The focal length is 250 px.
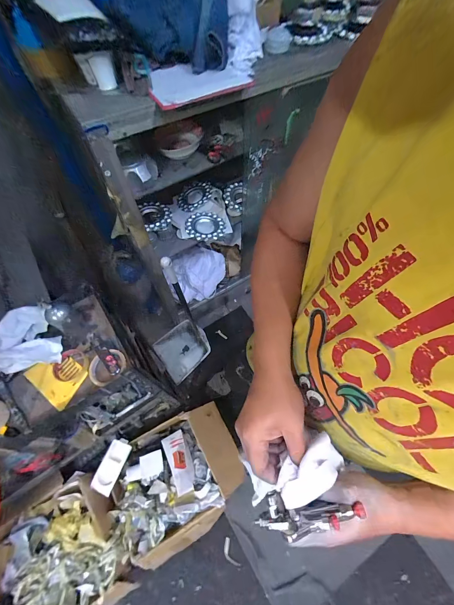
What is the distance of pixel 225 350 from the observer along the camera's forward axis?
1401 mm

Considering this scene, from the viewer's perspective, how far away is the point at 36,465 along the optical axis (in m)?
0.75

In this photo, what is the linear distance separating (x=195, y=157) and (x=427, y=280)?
0.82 m

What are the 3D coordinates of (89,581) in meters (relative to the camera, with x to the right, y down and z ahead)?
(-0.423, 0.866, 0.780)

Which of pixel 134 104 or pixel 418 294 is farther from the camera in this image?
pixel 134 104

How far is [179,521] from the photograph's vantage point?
0.90 meters

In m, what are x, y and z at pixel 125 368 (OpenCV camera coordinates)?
(-0.251, 0.167, 0.640)

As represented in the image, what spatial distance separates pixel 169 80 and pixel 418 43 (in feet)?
2.16

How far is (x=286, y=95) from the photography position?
2.359ft

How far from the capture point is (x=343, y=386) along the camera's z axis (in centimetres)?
27.2

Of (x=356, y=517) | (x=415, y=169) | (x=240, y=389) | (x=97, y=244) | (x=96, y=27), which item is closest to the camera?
(x=415, y=169)

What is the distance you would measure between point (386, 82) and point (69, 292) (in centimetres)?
122.3

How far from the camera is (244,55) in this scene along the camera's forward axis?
25.03 inches

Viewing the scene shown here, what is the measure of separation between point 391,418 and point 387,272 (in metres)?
0.15

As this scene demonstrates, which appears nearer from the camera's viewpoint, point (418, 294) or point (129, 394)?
point (418, 294)

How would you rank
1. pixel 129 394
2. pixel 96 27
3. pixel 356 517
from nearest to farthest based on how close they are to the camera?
pixel 356 517 → pixel 96 27 → pixel 129 394

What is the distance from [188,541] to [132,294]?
1.02m

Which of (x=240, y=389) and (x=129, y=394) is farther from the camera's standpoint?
(x=240, y=389)

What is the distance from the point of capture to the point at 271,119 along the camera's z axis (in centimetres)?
75.0

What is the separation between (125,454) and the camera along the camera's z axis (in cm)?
96.8

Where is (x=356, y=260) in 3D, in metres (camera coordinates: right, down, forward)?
(0.107, -0.034, 0.207)

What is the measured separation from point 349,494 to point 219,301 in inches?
51.97

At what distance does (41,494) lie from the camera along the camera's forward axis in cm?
86.4
